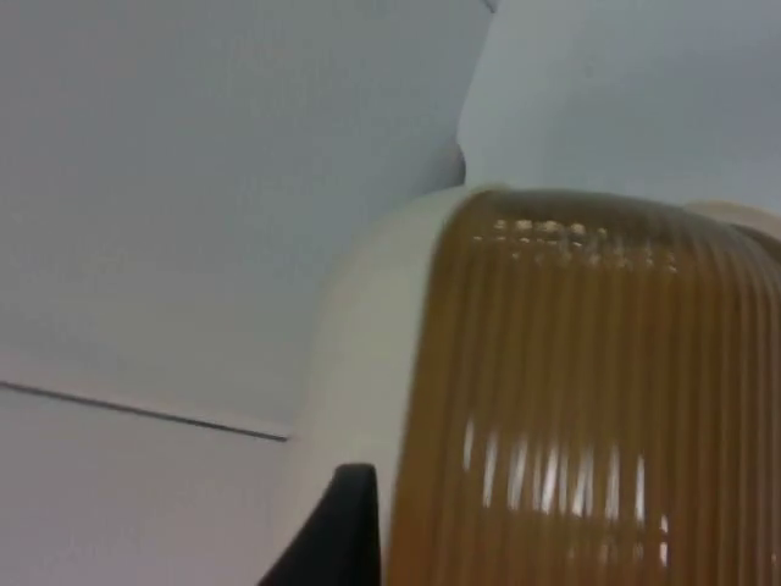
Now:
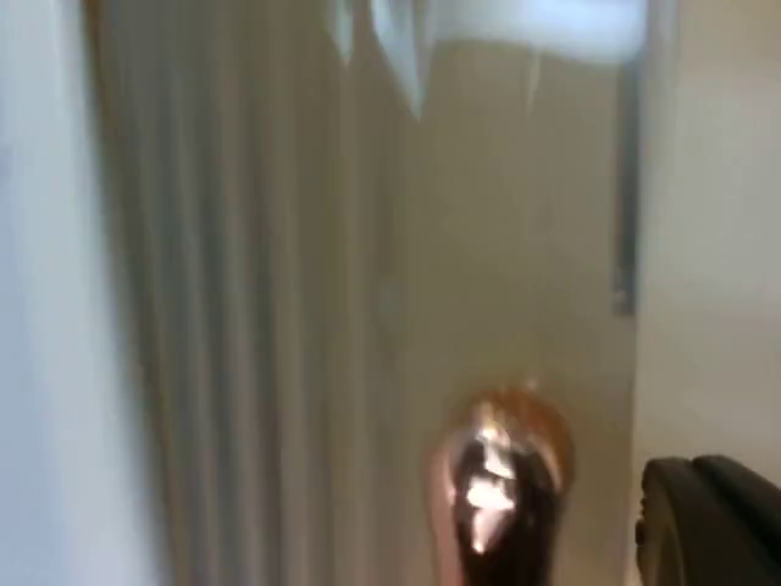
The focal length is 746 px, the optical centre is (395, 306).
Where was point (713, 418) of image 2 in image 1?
out of view
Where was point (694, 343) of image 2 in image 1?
out of view
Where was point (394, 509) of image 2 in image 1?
out of view
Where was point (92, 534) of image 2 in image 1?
out of view
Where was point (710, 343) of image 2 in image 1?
out of view
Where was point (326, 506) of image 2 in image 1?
out of view
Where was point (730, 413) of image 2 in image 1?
out of view
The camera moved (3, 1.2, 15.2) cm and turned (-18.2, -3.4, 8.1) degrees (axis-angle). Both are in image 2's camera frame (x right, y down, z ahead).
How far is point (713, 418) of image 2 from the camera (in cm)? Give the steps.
Match in image 1: out of view, so can't triangulate
Depth ≈ 31.6 cm
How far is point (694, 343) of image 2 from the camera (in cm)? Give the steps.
Match in image 1: out of view, so can't triangulate
Depth ≈ 32.0 cm
